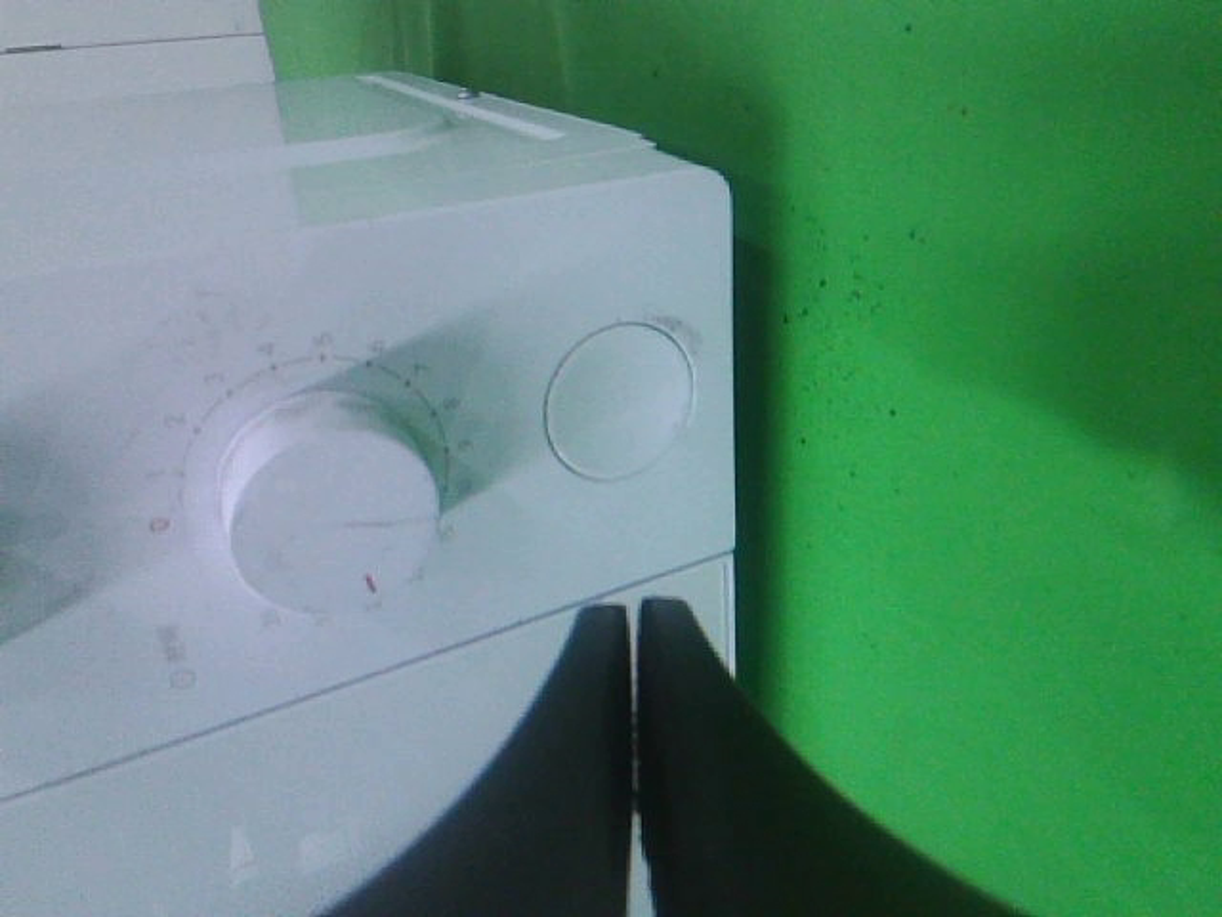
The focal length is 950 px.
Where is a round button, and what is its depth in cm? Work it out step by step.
Pixel: (619, 400)
Opposite edges: (569, 467), (667, 333)
Size in the image = sqrt((667 - 569)^2 + (467 - 333)^2) = 166 px
Actual size: about 3.5 cm
Distance = focal length * actual size / size in the image = 950 * 3.5 / 166 = 20.0 cm
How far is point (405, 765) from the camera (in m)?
0.215
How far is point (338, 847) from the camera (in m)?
0.217
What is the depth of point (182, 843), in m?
0.199
